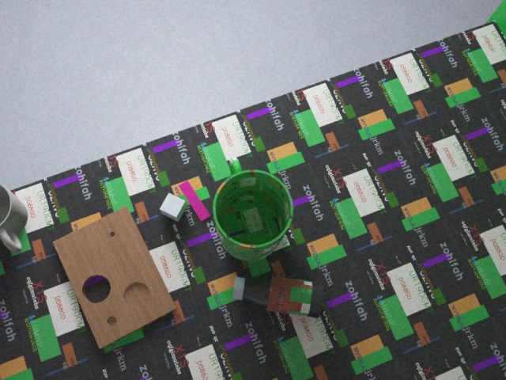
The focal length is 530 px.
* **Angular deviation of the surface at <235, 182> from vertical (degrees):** 1°
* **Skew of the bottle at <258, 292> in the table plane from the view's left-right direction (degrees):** 8°
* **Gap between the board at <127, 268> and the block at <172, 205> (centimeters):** 4.0 centimetres
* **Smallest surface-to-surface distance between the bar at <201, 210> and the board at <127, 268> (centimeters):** 8.0 centimetres
